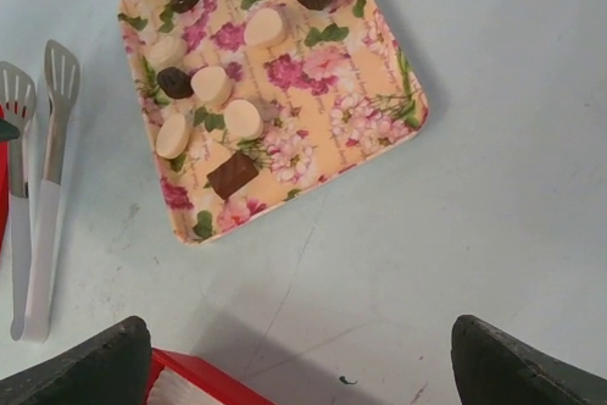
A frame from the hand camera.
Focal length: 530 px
- what side of the gripper is the tray at pixel (352, 104) on, horizontally speaking, in this image?
- Right.
- Which sideways direction is away from the chocolate at pixel (233, 175) for the gripper, left or right?
- Right.
- To place the tray at pixel (352, 104) at the chocolate at pixel (233, 175), would a person move it down or up in the picture?
- Down.
